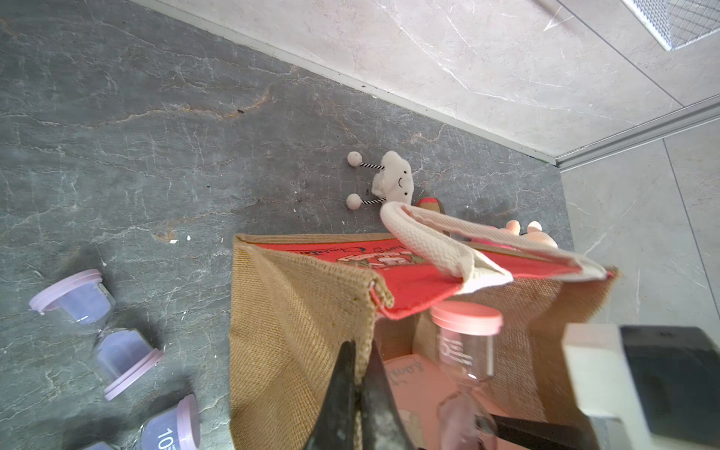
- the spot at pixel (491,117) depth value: 545 millimetres
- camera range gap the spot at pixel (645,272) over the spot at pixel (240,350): 322 millimetres
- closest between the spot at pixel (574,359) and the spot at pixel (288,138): the spot at pixel (574,359)
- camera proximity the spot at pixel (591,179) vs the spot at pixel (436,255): the spot at pixel (436,255)
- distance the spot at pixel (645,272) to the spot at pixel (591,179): 228 millimetres
